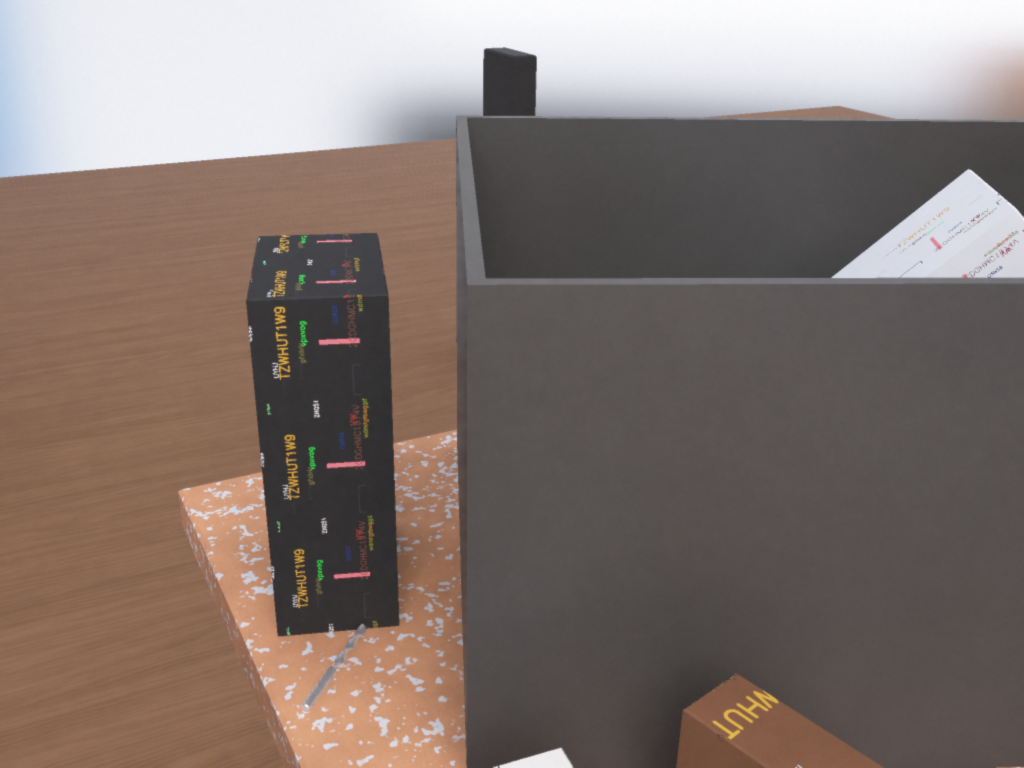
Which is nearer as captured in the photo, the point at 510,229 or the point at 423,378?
the point at 510,229

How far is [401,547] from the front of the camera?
23.21 inches

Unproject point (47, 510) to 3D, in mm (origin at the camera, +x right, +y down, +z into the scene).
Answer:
(-883, 240, 1967)

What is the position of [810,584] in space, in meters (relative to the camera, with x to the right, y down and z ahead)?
(0.115, 0.077, 0.398)

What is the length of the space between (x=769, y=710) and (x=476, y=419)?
14.4 centimetres

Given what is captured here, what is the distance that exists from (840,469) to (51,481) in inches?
78.28

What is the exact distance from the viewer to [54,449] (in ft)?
7.168

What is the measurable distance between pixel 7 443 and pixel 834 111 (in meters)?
5.177

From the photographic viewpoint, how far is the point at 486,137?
0.611m

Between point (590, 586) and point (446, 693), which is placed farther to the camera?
point (446, 693)

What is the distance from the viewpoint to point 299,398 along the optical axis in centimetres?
46.3

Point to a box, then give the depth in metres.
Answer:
(325, 429), 0.472 metres

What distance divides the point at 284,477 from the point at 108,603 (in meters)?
1.393

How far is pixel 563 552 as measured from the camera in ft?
1.264

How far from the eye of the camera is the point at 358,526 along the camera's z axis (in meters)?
0.496

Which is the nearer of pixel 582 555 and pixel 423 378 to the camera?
pixel 582 555

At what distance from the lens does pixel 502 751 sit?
0.424 meters

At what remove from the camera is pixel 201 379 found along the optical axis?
2.517m
